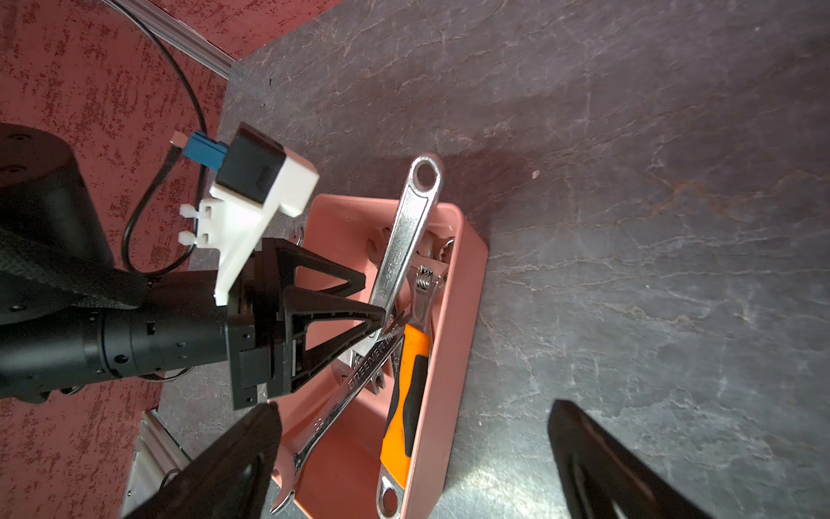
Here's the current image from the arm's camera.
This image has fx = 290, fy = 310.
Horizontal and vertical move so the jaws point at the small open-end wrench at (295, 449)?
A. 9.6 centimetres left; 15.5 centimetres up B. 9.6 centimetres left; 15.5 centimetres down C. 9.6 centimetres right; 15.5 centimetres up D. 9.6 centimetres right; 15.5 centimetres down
B

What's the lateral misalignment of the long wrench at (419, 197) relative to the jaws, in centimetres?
0.4 centimetres right

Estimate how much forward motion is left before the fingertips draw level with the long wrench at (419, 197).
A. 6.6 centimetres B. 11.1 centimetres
B

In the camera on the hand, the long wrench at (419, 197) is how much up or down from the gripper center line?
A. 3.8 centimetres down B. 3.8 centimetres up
B

